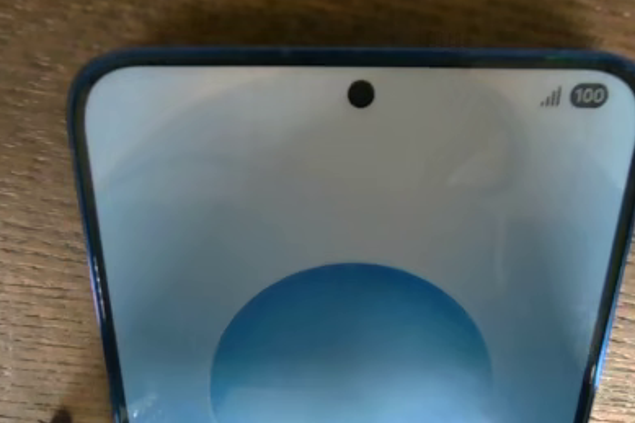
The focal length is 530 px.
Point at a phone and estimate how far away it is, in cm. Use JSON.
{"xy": [359, 206], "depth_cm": 7.2}
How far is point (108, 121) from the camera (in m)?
0.07
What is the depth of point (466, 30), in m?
0.07
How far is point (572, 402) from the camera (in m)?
0.08
